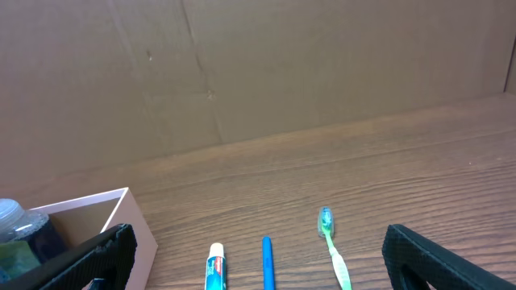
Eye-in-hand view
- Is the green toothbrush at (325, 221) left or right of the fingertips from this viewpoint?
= right
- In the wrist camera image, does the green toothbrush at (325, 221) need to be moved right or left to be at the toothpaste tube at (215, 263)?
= left
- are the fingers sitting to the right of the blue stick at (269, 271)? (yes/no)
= no
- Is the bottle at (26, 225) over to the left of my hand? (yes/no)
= yes
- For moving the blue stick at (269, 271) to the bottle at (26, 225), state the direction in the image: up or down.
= up
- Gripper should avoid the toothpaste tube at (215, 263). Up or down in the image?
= up
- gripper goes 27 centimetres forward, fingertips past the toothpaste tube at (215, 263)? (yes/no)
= yes
